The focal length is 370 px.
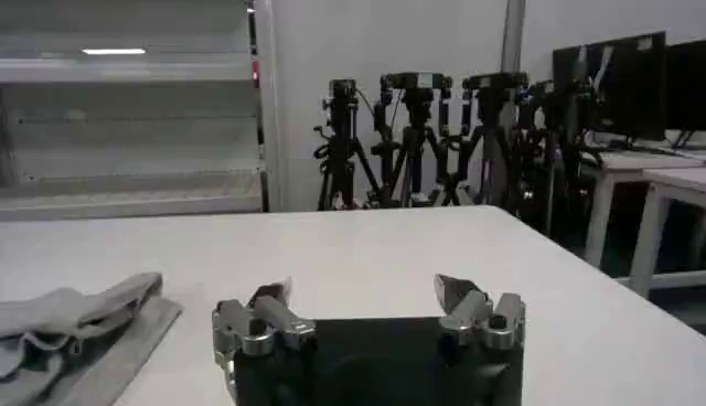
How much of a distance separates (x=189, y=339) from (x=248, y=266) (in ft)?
0.505

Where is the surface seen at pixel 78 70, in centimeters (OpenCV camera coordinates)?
(-72.2, -36.3, 93.7)

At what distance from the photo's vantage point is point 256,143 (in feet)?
4.552

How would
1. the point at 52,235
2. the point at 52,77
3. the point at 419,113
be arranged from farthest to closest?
1. the point at 419,113
2. the point at 52,77
3. the point at 52,235

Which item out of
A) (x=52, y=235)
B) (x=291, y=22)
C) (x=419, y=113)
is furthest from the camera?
(x=291, y=22)

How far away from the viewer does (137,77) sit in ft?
3.179

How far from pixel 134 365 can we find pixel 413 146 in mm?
1078

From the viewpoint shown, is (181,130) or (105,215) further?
(181,130)

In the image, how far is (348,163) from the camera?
1102 millimetres

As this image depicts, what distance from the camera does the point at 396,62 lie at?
160.9 centimetres

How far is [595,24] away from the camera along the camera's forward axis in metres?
1.709

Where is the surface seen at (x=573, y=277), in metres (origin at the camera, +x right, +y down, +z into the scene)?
(0.264, 0.082, 0.444)

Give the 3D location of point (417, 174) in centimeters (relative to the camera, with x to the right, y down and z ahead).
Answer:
(21.4, -12.5, 130.4)

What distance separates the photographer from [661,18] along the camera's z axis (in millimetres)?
1743

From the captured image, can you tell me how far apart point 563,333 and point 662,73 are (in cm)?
129.3

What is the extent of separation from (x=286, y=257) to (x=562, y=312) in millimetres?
344

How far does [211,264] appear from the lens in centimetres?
49.2

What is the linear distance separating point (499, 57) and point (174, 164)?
58.45 inches

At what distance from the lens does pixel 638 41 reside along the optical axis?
4.084ft

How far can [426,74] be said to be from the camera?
1225 millimetres

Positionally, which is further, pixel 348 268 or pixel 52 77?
pixel 52 77

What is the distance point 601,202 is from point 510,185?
346 millimetres

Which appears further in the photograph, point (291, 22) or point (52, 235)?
point (291, 22)
